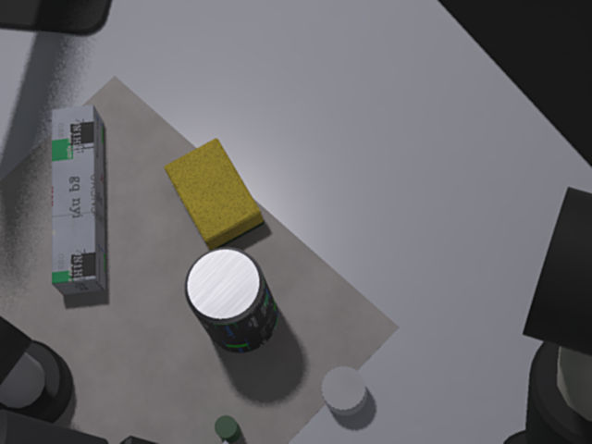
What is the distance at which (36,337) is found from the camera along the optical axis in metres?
1.155

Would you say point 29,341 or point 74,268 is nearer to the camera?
point 29,341

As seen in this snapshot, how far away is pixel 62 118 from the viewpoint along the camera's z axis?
3.942 feet

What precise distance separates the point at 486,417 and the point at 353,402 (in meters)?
0.127

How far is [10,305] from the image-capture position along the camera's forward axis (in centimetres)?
117.1

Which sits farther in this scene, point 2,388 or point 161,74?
point 161,74

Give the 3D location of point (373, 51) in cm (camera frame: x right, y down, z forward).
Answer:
(8.4, -18.5, 123.3)

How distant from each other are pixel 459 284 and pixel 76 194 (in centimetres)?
40.0

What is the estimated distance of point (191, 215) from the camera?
1148 mm

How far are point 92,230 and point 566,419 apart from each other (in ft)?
2.382

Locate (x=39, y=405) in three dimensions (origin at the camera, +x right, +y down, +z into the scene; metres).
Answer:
(-0.247, 0.176, 1.092)

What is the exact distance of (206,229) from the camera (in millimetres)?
1140

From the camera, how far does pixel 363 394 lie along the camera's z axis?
3.503 feet

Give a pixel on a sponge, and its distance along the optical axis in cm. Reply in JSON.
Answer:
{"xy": [215, 194], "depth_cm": 115.3}

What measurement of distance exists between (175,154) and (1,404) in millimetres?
315

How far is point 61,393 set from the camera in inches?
43.20

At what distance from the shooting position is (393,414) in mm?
1086

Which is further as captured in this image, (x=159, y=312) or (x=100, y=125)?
(x=100, y=125)

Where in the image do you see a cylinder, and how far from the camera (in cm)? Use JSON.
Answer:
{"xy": [228, 428], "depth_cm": 107.1}
